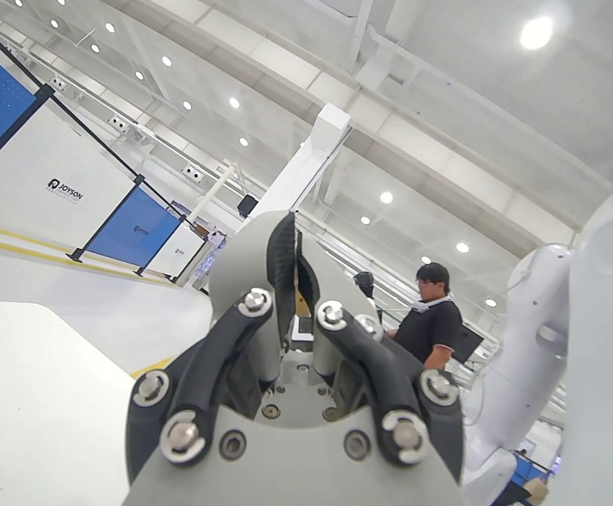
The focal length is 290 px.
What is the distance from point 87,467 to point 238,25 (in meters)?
4.563

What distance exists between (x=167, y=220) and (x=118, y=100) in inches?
140.76

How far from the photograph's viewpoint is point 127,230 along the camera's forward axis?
354.4 centimetres

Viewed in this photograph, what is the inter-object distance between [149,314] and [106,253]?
3.300 ft

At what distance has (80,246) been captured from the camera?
3.070m

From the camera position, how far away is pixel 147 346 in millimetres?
2459

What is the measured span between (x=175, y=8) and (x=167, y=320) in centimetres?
401.8

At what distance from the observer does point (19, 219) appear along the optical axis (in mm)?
2263

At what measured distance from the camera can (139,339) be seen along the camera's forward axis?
8.081 feet

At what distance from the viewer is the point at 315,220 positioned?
6.041m

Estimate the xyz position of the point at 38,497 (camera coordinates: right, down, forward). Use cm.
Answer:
(-26.3, 24.1, 26.2)

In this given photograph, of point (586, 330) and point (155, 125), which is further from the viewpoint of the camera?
point (155, 125)

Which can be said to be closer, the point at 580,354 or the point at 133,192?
the point at 580,354

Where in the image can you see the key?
(301, 298)

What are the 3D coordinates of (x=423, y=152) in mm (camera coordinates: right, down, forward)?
(1415, -1210, 3455)

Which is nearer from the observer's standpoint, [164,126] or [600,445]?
[600,445]

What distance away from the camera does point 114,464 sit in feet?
1.209

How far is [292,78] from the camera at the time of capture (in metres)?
3.476
